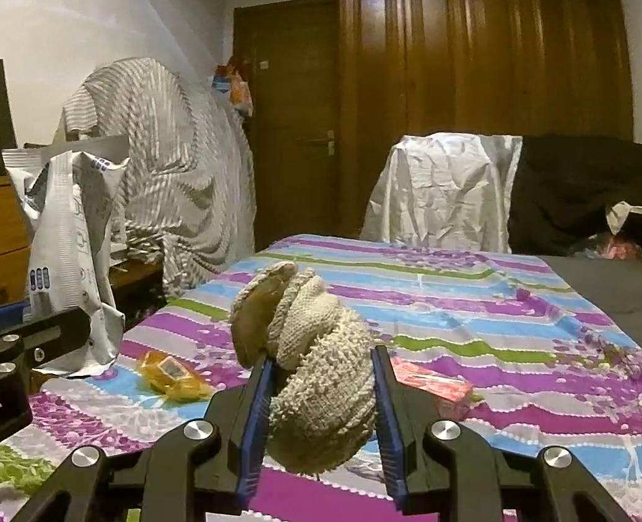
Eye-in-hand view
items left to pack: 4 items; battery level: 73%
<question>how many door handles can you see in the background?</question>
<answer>just one</answer>
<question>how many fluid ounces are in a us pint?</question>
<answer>16 fluid ounces</answer>
<question>Is the camera more than 0.07 metres away from point (316, 378)? Answer yes or no.</question>
<answer>Yes</answer>
<question>What's the camera's distance to the balled-up beige knitted cloth at (317, 363)?</question>
<answer>0.10 metres</answer>
<question>What's the camera depth reading for point (402, 186)?</question>
<answer>1.64 metres</answer>
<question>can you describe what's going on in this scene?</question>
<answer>a black gripper is holding a bundled piece of beige knit over a bed with a colorful striped, floral cover. a few small packages lie on the bed, and there are draped covers off to the sides. a wooden door and brown paneling are at the back of the room.</answer>
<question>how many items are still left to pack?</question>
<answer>there are 4 items left to pack.</answer>
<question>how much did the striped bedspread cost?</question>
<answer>i can't tell the price of the bedspread from a photo.</answer>
